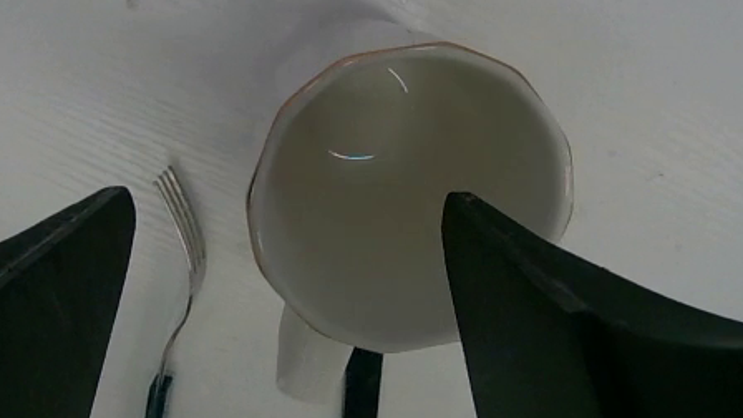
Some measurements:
In the photo, is the white mug at (397, 118) right or left of the fork at (169, 186)?
right
If the robot picked up the white mug at (397, 118), which way would it have to carry it in the image to reach the fork at (169, 186), down or up?
down
